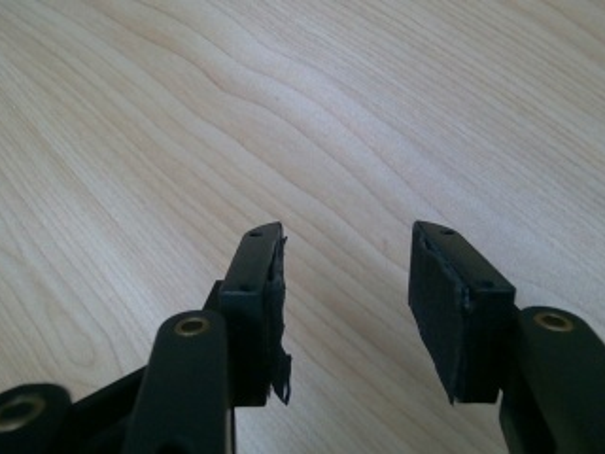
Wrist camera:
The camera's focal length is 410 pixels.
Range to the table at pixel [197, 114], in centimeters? 17.5 cm
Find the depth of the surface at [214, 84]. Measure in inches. 7.0 in
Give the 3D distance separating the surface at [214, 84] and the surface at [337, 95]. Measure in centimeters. 5.4 cm
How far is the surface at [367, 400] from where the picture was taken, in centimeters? 13.8 cm
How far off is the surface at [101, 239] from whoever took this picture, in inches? 6.5 in
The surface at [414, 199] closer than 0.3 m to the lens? Yes
